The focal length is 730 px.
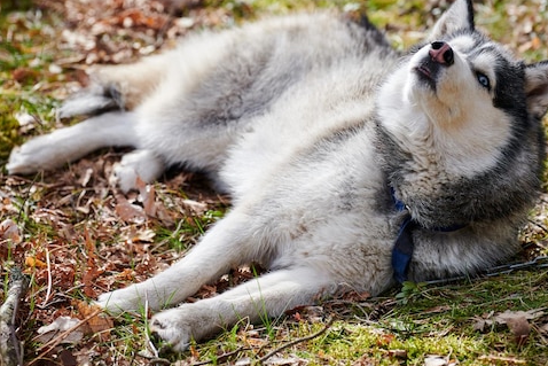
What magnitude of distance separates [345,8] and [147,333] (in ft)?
15.0

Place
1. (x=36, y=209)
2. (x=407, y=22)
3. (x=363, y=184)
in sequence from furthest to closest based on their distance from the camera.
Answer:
(x=407, y=22), (x=36, y=209), (x=363, y=184)

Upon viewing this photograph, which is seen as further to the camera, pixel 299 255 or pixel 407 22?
pixel 407 22

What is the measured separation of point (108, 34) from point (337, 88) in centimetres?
279

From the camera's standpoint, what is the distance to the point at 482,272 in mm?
4061

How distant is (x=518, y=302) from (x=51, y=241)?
8.79 ft

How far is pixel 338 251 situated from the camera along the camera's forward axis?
3887 millimetres

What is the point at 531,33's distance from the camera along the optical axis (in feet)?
21.1

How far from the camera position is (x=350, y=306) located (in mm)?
3813

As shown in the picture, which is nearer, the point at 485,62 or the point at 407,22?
the point at 485,62

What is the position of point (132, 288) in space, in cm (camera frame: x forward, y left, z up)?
(379, 73, -55)

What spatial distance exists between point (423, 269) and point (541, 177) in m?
0.86

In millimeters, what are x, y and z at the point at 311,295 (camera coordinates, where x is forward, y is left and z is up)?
(3871, -198, -596)

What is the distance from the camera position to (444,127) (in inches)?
148

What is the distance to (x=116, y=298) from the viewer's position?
3.72 meters

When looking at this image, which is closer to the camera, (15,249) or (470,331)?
(470,331)

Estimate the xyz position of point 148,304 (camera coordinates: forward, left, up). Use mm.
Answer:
(3740, 642, -621)

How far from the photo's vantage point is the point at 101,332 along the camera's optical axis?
3.49 m

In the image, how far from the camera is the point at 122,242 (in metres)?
4.48

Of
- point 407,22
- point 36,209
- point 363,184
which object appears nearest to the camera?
point 363,184

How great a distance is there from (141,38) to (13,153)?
207cm

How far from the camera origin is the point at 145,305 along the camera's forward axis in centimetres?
370

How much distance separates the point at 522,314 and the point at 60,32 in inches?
197
